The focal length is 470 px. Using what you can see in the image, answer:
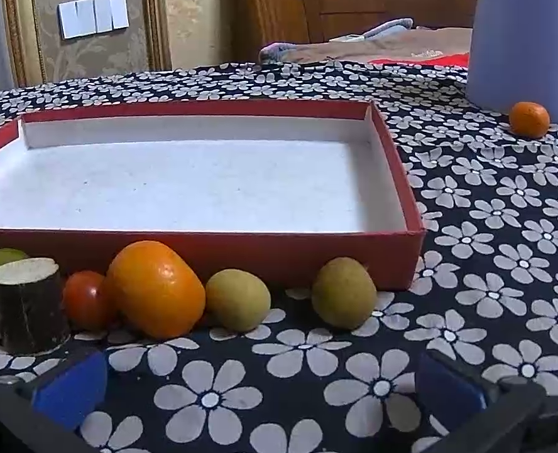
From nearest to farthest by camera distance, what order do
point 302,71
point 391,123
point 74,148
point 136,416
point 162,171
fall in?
point 136,416 < point 162,171 < point 74,148 < point 391,123 < point 302,71

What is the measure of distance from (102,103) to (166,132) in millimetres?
230

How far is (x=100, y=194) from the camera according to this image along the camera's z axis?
0.313 meters

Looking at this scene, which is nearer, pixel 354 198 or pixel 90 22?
pixel 354 198

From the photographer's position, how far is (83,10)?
3.166ft

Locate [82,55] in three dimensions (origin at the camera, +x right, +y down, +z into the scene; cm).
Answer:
(-47.4, -42.0, 101.3)

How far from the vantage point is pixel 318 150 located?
361 mm

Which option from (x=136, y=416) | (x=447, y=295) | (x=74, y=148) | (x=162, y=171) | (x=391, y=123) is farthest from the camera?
(x=391, y=123)

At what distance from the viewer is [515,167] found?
343mm

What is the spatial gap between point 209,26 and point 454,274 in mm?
1230

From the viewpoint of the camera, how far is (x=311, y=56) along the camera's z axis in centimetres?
116.8

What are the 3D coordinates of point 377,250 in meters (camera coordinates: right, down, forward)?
(0.045, 0.011, 0.209)

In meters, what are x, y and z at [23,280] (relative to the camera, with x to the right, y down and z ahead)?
(-0.105, 0.022, 0.171)

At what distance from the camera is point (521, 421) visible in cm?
6.9

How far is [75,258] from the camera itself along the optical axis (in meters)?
0.219

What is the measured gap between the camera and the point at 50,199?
30.9cm

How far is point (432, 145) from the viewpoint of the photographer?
37.8 centimetres

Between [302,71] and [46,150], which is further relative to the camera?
[302,71]

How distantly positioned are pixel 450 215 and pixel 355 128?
12.2 cm

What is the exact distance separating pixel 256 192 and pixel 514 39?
1.222ft

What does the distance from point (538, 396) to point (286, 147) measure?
1.019ft

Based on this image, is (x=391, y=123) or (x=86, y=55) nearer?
(x=391, y=123)

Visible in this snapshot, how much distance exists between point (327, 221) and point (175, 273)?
0.117 meters
